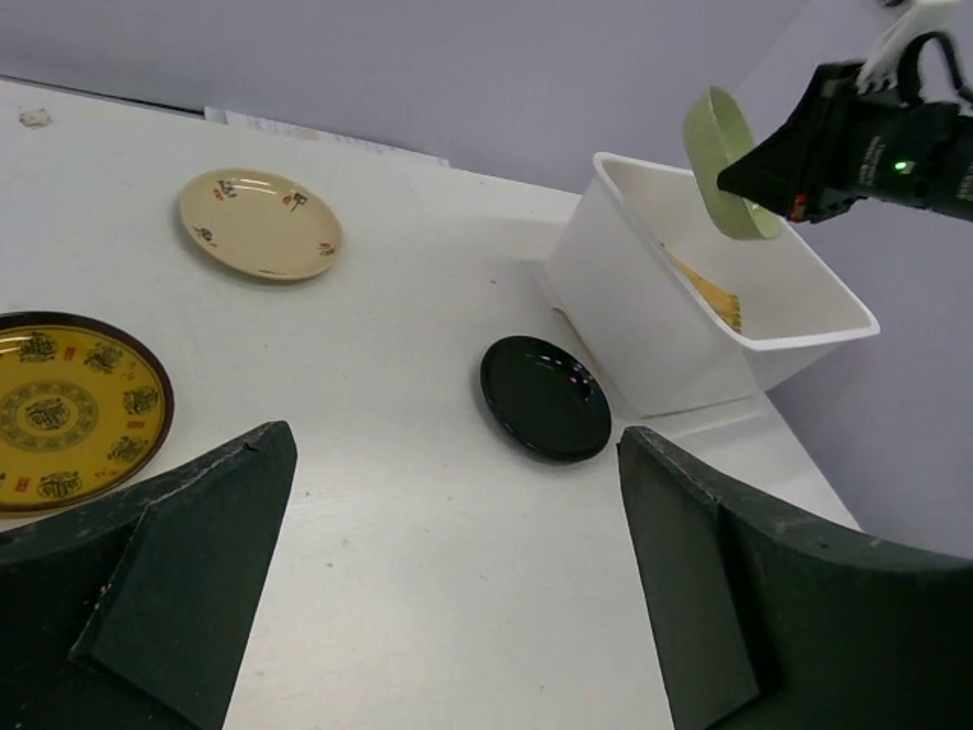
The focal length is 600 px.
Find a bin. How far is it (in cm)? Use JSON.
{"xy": [669, 335], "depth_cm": 56.9}
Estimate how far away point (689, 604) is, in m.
0.100
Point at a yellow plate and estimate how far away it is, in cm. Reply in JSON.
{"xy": [69, 408], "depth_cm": 39.1}
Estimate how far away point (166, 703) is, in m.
0.091
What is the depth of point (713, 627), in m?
0.090
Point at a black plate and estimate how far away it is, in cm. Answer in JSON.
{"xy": [546, 397], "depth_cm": 60.4}
